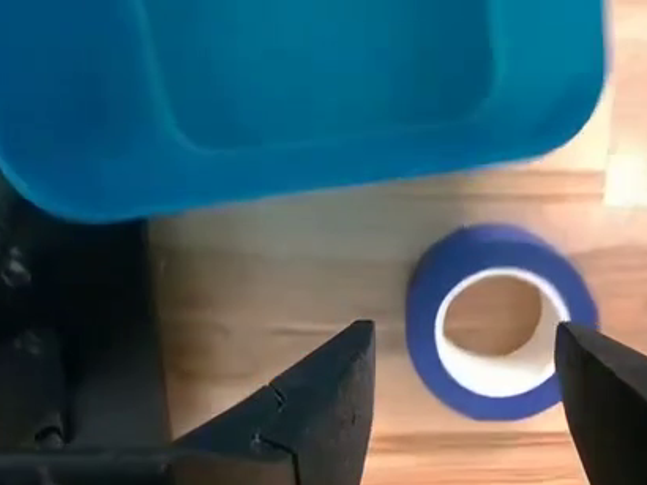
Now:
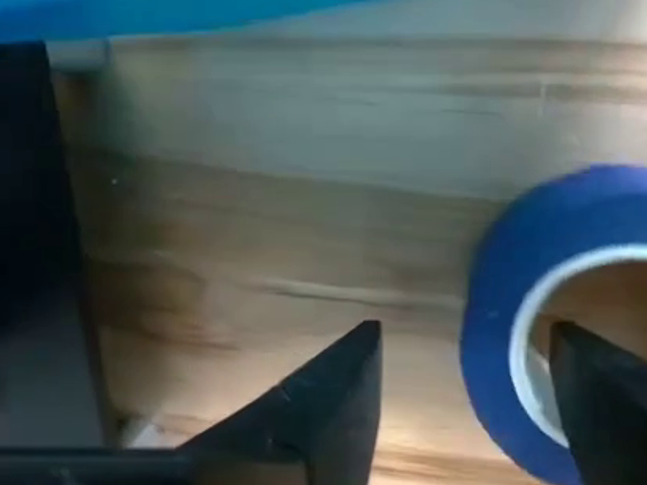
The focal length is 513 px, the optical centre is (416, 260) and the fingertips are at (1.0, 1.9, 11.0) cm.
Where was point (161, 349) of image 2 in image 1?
[197, 383]
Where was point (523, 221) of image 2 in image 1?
[432, 261]
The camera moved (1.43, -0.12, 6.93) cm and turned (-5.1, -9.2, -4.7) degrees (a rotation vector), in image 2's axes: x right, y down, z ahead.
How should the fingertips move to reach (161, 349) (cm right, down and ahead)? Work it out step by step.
Same point in image 1: (197, 383)
Lens distortion: small
Corrected for the turn = (197, 383) rotated by (5.1, 9.2, 4.7) degrees = (285, 317)
Disparity in x = 285 − 161 = 124 px
Pixels from centre = 285 − 416 = -131 px
Depth = (focal length × move right − pixels from centre × move ahead) / disparity = (513 × 1.43 − (-131) × 6.93) / 124 = (733.59 − (-907.83)) / 124 = 1641.42 / 124 = 13.2 cm
Right of the camera = (x − centre x) × depth / focal length = (161 − 416) × 13.2 / 513 = -6.6 cm
Down from the camera = (y − centre y) × depth / focal length = (349 − 260) × 13.2 / 513 = 2.3 cm
Offset = (right, down, depth) − fingertips = (-6.6, 2.3, 13.2) − (1.0, 1.9, 11.0) = (-7.6, 0.4, 2.2) cm
Between the fingers? no
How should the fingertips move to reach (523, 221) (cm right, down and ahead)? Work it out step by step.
Same point in image 1: (432, 261)
Lens distortion: small
Corrected for the turn = (432, 261) rotated by (5.1, 9.2, 4.7) degrees = (518, 220)
Disparity in x = 518 − 523 = -5 px, too small to triangulate
Depth ≈ 10.0 cm
Right of the camera = (x − centre x) × depth / focal length = (523 − 416) × 10.0 / 513 = 2.1 cm
Down from the camera = (y − centre y) × depth / focal length = (221 − 260) × 10.0 / 513 = -0.8 cm
Offset = (right, down, depth) − fingertips = (2.1, -0.8, 10.0) − (1.0, 1.9, 11.0) = (1.1, -2.7, -1.0) cm
Between the fingers? no
